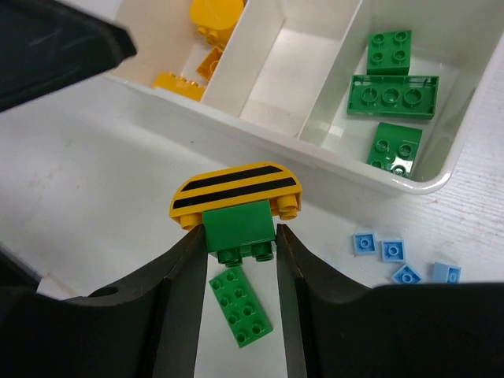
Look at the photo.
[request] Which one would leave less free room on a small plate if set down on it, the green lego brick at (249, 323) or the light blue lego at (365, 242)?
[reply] the green lego brick
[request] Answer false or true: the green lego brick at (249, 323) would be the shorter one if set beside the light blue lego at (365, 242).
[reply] false
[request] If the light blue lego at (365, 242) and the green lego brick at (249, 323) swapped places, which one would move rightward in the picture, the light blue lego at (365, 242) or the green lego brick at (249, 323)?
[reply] the green lego brick
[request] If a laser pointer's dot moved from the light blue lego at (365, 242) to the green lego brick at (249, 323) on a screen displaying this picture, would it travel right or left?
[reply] left
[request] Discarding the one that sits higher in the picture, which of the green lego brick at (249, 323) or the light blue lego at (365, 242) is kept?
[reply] the green lego brick
